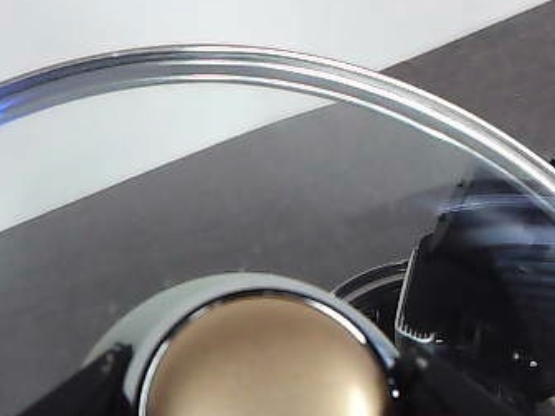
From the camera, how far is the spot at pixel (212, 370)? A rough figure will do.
Depth: 4 inches.
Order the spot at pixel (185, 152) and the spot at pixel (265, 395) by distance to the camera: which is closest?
The spot at pixel (265, 395) sits closer.
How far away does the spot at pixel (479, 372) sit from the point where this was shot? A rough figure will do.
Its depth is about 14 inches.
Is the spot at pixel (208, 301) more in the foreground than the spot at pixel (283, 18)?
yes
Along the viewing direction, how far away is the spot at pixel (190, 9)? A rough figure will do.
Roughly 34 inches.
